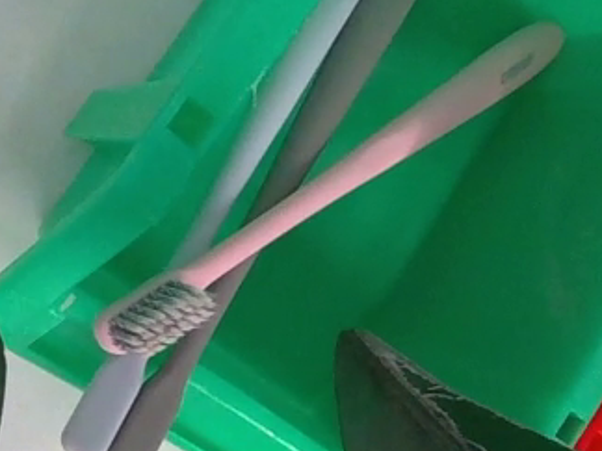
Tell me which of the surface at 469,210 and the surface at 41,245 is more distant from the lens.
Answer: The farther one is the surface at 469,210.
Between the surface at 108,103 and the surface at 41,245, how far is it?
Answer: That's roughly 48 millimeters.
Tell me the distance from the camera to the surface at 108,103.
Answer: The surface at 108,103 sits about 183 millimeters away.
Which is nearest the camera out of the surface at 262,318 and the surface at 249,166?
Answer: The surface at 249,166 is nearer the lens.
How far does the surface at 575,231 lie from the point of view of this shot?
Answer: It's 215 millimeters away.
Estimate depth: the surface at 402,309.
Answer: 245 millimeters or so.
